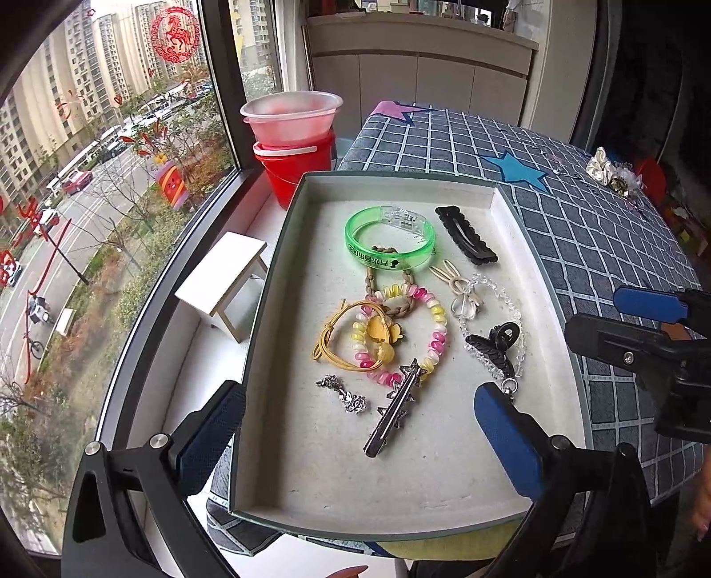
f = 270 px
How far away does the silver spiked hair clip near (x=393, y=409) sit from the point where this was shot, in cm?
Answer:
About 15.0 centimeters.
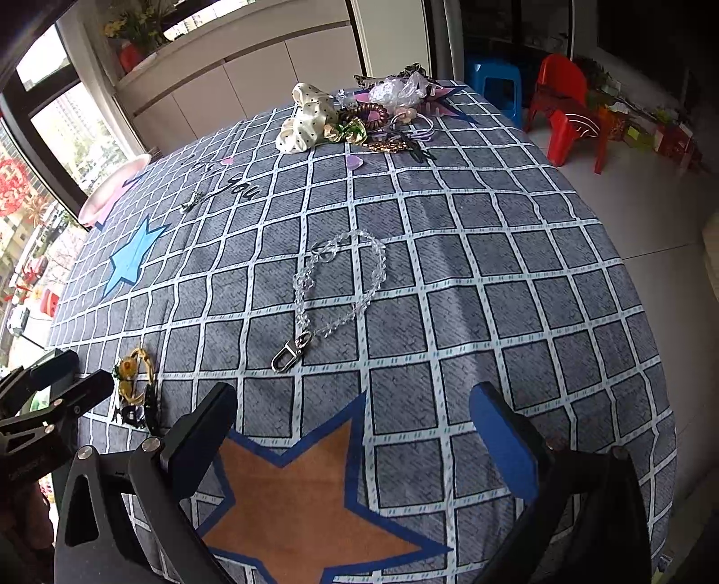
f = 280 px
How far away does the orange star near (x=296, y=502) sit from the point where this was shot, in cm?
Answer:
About 12.1 centimeters.
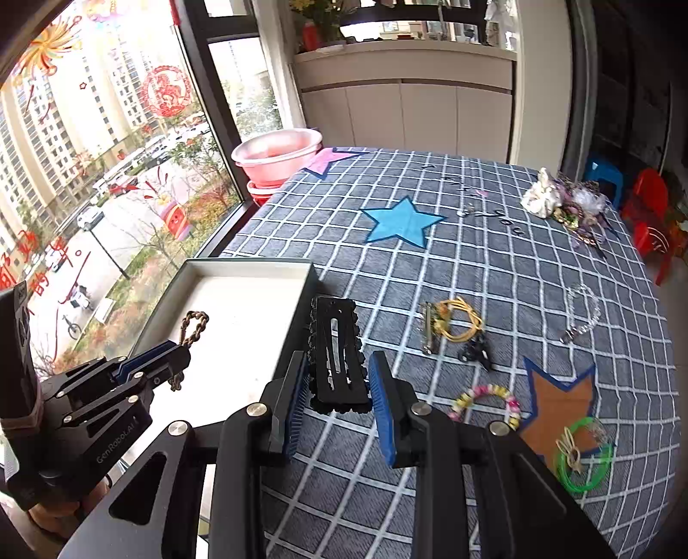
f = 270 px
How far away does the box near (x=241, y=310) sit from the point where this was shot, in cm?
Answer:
About 31.0 centimeters.
